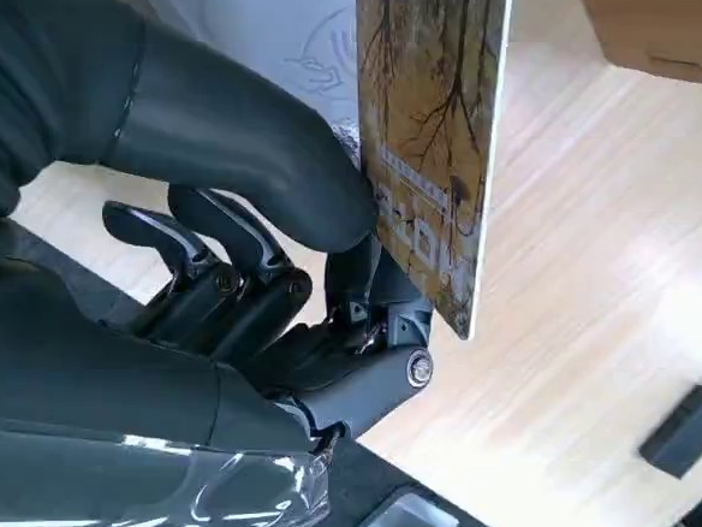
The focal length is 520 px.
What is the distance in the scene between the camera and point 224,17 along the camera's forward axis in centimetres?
15.9

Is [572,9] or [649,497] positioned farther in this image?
[649,497]

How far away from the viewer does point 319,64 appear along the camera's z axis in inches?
6.78

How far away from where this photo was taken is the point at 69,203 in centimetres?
19.0

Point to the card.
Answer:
(432, 134)

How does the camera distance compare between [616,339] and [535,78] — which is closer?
[535,78]

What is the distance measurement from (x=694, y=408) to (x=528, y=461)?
0.442 feet

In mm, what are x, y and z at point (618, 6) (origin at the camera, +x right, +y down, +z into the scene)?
(107, -103, 199)

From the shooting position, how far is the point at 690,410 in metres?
0.365

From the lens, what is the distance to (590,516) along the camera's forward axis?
15.69 inches

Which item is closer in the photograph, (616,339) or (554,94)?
(554,94)

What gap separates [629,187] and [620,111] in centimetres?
4.4

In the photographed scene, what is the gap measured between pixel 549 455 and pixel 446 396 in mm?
115

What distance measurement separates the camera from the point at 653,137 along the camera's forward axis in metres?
0.259

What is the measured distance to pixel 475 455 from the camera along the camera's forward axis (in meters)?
0.324

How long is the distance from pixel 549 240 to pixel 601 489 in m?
0.238

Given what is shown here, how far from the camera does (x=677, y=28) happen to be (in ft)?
0.591

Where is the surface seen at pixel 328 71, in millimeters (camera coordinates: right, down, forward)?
(-7, -64, 174)
